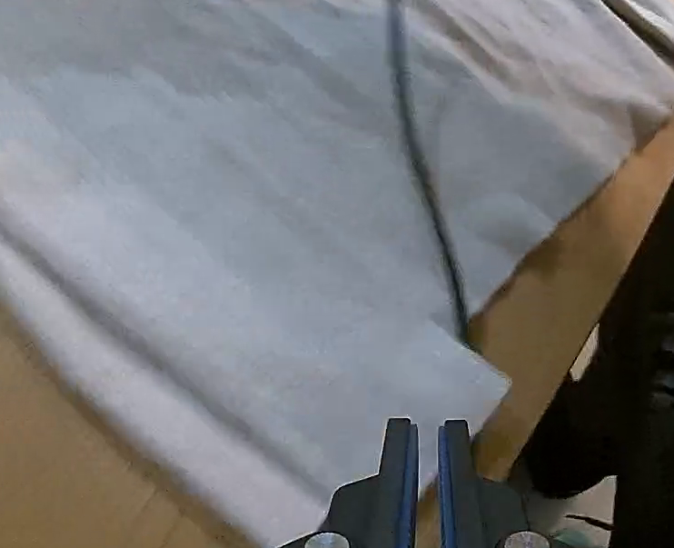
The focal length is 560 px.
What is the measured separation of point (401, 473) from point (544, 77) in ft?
0.703

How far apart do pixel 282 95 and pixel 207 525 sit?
6.21 inches

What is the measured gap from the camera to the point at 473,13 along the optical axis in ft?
0.820

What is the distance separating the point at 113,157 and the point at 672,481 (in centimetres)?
33.0

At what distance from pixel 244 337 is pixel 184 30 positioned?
0.134 meters

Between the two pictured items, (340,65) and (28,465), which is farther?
(340,65)

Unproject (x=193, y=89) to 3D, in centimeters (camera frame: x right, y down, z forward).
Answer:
(-5.8, -7.2, 20.8)

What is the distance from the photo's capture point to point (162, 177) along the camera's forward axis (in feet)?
0.634

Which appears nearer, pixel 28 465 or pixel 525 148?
pixel 28 465

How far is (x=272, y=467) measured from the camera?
16.7 cm

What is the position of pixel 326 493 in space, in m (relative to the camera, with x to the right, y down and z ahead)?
(-0.005, 0.069, 0.167)

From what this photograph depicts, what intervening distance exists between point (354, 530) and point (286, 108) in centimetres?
16.6

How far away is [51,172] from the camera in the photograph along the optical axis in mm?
186

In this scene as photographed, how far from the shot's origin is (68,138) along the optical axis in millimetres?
192

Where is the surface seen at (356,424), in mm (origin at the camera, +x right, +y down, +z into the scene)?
(6, 49, 176)

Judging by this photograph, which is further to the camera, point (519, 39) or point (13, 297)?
point (519, 39)

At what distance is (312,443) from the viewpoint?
0.172m

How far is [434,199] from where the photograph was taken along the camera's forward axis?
0.209 m

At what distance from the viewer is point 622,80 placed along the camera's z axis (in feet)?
0.830

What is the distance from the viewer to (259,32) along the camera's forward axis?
22.3 cm

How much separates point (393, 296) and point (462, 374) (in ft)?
0.119
